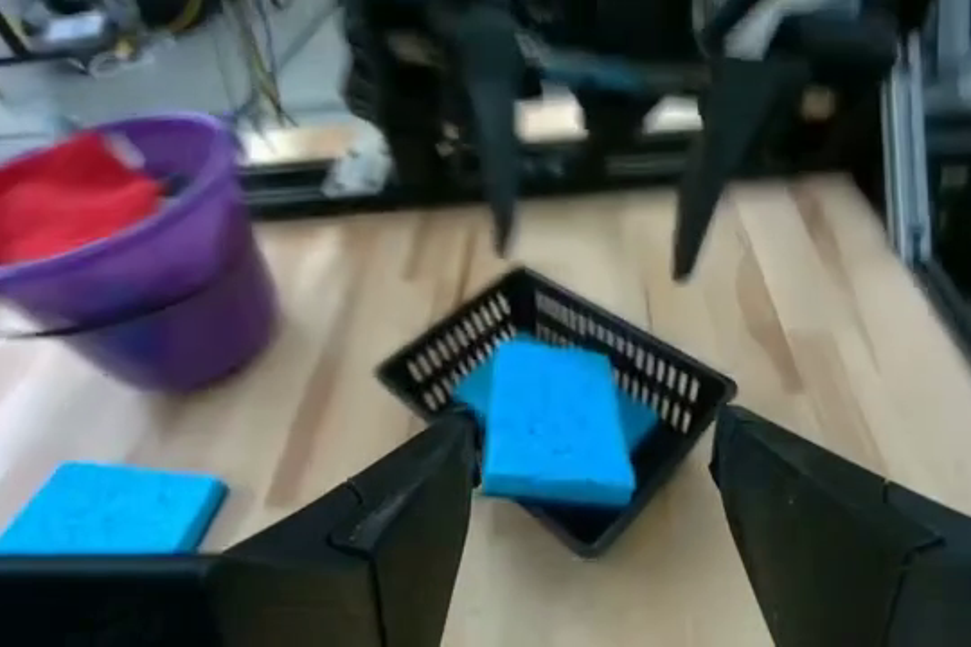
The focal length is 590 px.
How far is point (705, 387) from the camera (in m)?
0.285
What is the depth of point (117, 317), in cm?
31.1
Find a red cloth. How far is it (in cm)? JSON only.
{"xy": [65, 196], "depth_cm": 32.5}
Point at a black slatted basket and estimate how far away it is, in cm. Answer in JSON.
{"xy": [525, 304], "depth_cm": 34.6}
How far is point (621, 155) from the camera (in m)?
0.493
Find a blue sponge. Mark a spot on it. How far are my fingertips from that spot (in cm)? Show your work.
Where the fingertips would meet: at (598, 431), depth ~ 11.0 cm
Blue sponge: at (105, 509), depth ~ 30.6 cm
Forward = object depth - fingertip depth = 30.6 - 11.0 = 19.6 cm
Right of the fingertips ~ -24.3 cm
Down from the fingertips ~ 7.7 cm
Total distance = sqrt(forward**2 + right**2 + down**2) = sqrt(19.6**2 + (-24.3)**2 + 7.7**2) = 32.2 cm
